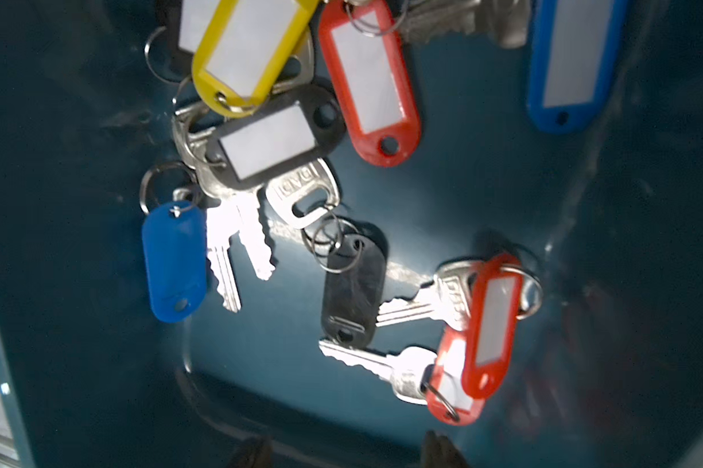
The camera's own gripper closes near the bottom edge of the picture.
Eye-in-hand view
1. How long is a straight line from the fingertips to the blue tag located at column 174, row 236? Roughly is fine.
4 inches
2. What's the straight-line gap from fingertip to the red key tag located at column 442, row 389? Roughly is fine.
3 inches
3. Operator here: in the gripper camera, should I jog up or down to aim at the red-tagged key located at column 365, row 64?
up
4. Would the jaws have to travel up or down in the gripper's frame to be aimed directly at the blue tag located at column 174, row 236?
up
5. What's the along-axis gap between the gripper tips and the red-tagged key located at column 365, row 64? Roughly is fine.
2 inches
